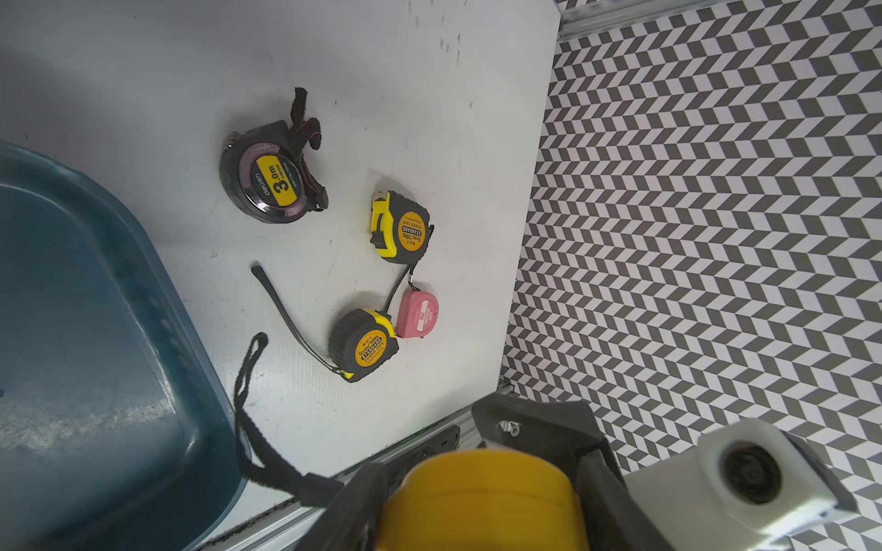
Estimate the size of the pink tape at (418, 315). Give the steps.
Actual size ≈ 6.5 cm
Opposite edges: (412, 337), (423, 291)
Apparent size = sqrt((423 - 412)^2 + (337 - 291)^2) = 47 px
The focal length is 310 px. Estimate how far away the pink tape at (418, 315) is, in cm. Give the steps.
Depth = focal length * actual size / apparent size = 310 * 6.5 / 47 = 42.9 cm
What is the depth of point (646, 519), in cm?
6.7
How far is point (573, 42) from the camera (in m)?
0.63
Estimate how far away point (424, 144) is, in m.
0.41
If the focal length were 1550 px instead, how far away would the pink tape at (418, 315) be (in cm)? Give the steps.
Depth = focal length * actual size / apparent size = 1550 * 6.5 / 47 = 214.4 cm
